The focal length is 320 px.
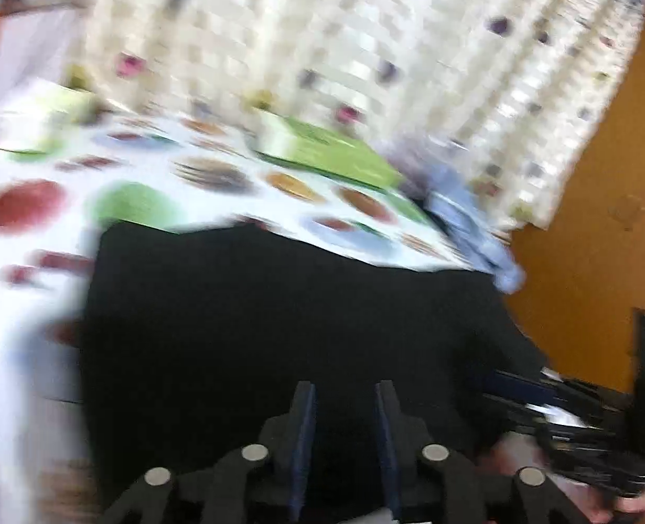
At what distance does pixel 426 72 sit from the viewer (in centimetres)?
60.5

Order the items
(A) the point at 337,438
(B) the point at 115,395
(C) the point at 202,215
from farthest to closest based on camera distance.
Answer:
(C) the point at 202,215, (A) the point at 337,438, (B) the point at 115,395

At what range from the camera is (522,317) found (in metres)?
0.91

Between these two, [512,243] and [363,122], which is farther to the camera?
[512,243]

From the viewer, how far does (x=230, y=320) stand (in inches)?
7.73

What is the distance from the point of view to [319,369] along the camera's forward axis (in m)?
0.19

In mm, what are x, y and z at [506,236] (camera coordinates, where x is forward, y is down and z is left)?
(975, -107, -626)

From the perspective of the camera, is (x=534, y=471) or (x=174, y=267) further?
(x=174, y=267)

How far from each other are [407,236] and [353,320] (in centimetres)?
24.1

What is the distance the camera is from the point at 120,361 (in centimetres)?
14.2

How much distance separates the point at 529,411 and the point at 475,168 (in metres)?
0.84

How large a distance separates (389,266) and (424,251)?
0.439 ft

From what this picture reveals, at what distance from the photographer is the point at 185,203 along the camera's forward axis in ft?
0.95

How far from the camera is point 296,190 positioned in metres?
0.42

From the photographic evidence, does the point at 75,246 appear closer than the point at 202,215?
Yes

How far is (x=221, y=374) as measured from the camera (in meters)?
0.16

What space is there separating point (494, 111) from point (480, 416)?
2.603ft

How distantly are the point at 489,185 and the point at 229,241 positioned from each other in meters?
0.91

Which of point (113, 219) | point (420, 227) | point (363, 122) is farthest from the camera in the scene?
point (363, 122)

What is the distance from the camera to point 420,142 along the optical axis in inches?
27.79

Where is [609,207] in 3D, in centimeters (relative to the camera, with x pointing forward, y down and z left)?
(68.1, -20.9, -85.8)

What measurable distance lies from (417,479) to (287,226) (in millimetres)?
288

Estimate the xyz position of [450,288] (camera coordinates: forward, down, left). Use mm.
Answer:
(346, 28, -146)
